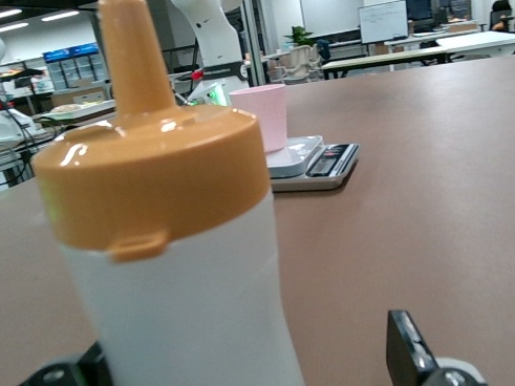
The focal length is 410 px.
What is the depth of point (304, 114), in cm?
98.6
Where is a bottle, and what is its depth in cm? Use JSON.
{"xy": [175, 284], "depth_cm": 8.6}
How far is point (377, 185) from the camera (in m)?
0.481
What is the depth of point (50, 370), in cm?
10.6
